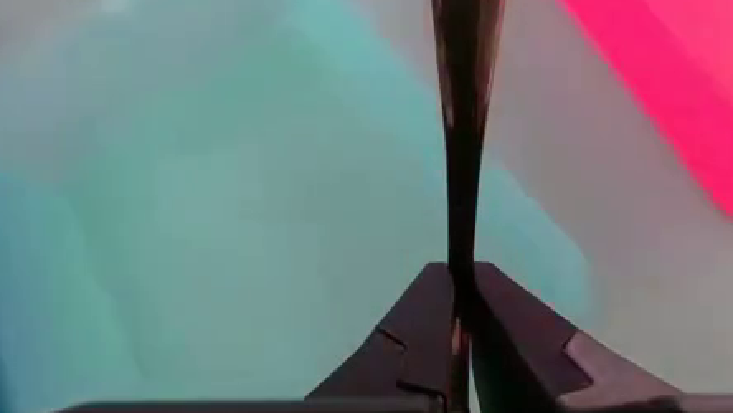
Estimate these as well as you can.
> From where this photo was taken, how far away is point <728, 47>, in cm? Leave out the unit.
24.6
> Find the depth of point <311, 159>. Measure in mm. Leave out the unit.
291
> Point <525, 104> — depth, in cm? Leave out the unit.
26.8
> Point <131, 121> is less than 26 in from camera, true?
Yes
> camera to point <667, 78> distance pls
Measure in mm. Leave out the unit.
245
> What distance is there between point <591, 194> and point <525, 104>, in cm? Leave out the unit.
5.9
